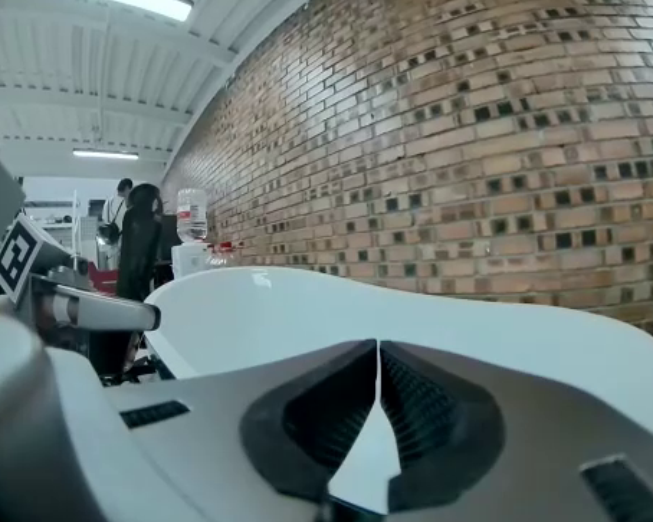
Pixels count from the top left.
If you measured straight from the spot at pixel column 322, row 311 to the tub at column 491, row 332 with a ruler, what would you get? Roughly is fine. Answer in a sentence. Measured in 3D, the distance from the spot at pixel column 322, row 311 to the tub at column 491, row 332 is 25 in.
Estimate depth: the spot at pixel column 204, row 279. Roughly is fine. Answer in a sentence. From where the picture was taken, the spot at pixel column 204, row 279 is about 32 in away.
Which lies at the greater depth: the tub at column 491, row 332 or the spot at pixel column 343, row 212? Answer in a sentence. Between the spot at pixel column 343, row 212 and the tub at column 491, row 332, the one that lies farther from the camera is the spot at pixel column 343, row 212.
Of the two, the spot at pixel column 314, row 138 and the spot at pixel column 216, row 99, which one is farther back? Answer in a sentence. Of the pair the spot at pixel column 314, row 138 and the spot at pixel column 216, row 99, the one farther out is the spot at pixel column 216, row 99.
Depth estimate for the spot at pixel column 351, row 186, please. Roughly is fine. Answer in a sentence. The camera sees the spot at pixel column 351, row 186 at a depth of 32 in.
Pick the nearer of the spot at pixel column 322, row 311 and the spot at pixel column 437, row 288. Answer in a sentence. Of the spot at pixel column 322, row 311 and the spot at pixel column 437, row 288, nearest the camera position is the spot at pixel column 437, row 288.
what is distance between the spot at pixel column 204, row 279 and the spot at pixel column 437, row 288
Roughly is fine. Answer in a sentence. The distance separating the spot at pixel column 204, row 279 and the spot at pixel column 437, row 288 is roughly 33 in.
